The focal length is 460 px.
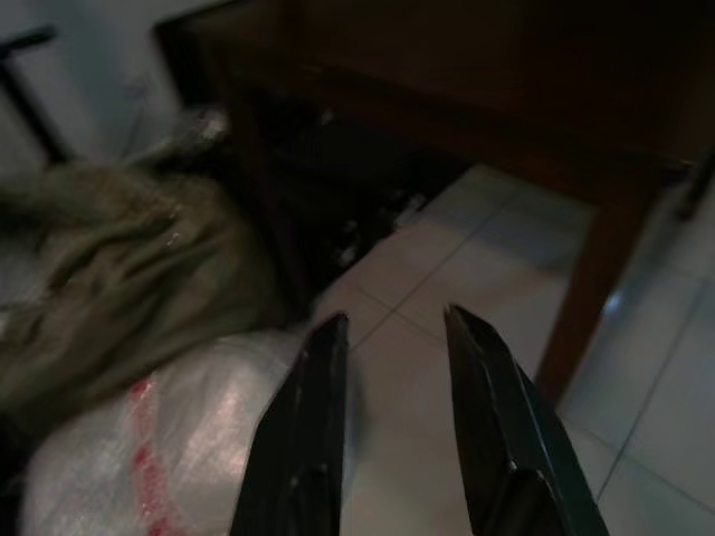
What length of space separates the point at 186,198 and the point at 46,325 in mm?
334

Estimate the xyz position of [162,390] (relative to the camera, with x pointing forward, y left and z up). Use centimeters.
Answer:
(69.7, 30.4, -19.4)

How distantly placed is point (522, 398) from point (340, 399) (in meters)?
0.032

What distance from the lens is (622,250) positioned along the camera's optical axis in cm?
37.2

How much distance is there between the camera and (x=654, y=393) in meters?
0.858

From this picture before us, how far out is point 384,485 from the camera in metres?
0.810

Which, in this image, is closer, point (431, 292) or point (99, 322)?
point (99, 322)

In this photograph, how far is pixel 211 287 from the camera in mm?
772

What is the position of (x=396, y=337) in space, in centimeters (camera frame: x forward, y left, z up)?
(102.6, -8.2, -16.5)

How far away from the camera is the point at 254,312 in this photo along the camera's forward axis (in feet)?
2.866

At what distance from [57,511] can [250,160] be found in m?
0.607

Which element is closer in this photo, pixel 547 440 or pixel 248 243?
pixel 547 440

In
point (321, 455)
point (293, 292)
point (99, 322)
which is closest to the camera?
point (321, 455)

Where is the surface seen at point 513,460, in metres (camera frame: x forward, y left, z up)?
(0.067, -0.023, -0.029)

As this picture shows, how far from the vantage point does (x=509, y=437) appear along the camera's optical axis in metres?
0.070

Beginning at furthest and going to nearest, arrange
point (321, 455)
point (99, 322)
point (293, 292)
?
point (293, 292) > point (99, 322) > point (321, 455)

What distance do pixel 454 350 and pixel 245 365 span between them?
2.073 ft

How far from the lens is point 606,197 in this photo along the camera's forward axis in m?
0.347

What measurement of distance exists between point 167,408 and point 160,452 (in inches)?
2.48

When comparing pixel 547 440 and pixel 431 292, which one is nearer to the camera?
pixel 547 440

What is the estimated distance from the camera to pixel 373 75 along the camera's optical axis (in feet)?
1.449

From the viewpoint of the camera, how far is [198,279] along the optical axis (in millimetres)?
760
